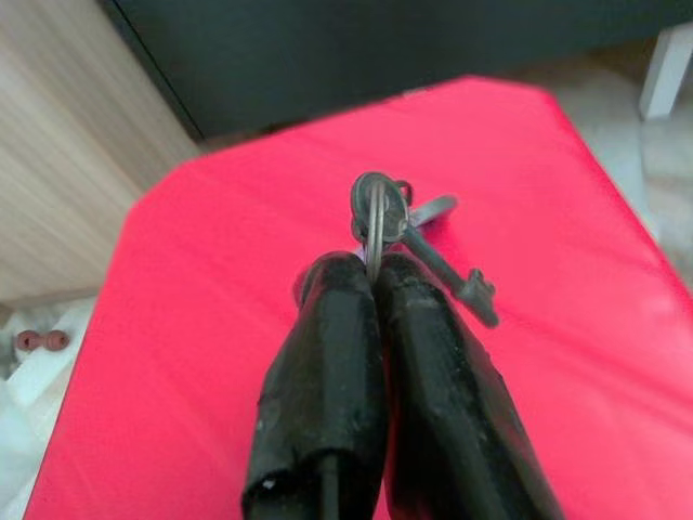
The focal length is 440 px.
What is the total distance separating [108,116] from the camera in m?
0.531

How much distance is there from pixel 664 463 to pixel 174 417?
162 mm

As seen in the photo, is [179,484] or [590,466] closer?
[590,466]

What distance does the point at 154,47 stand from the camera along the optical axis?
1.943 ft

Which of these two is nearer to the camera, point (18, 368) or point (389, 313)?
point (389, 313)

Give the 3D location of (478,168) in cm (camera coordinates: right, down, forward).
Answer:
(6.3, -4.0, 20.3)

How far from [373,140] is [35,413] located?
873mm

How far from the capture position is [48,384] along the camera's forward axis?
0.822m

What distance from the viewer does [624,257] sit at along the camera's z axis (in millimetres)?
155

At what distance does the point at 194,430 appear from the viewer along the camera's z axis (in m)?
0.165

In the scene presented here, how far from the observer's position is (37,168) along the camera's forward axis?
55.9cm

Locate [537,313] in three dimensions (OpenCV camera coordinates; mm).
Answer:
(67, 20, 149)

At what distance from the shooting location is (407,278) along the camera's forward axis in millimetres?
76

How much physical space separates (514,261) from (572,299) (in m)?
0.024

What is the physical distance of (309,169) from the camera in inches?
9.47

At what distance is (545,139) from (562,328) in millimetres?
102

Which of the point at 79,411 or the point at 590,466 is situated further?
the point at 79,411
